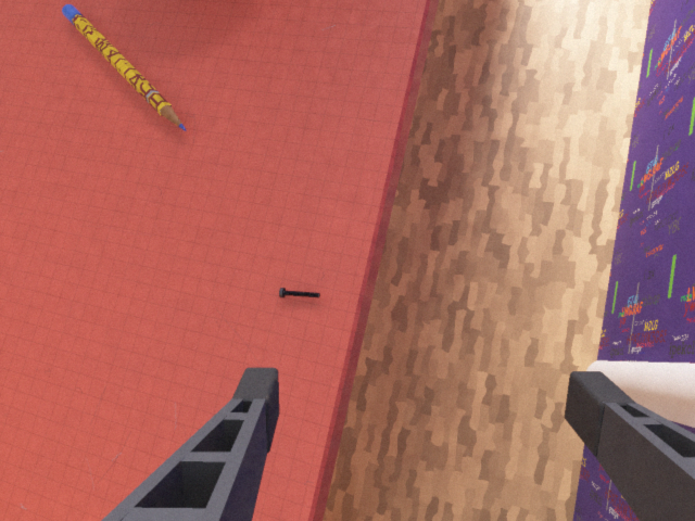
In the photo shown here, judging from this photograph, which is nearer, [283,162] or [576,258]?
[283,162]

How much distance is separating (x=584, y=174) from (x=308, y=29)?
885mm

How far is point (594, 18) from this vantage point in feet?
3.500

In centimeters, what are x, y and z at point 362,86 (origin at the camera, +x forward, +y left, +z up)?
(27.8, -0.9, 10.2)

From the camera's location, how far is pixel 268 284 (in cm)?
26.7

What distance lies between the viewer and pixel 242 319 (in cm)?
26.6

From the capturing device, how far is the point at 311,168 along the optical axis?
27.5 centimetres

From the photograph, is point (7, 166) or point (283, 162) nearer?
point (283, 162)

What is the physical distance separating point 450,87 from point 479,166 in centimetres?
20.8

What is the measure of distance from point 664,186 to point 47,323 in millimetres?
844

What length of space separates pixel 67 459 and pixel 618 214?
1.024 metres

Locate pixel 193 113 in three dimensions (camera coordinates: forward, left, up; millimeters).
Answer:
(300, 97, 93)

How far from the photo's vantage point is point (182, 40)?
1.027 ft

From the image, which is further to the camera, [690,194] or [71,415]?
[690,194]

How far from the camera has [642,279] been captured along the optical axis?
2.535ft

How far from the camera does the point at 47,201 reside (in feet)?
1.020

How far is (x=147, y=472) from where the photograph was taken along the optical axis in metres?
0.260

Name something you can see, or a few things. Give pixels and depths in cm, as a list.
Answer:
- bolt [298, 293]: 25.8 cm
- pencil [122, 65]: 30.8 cm
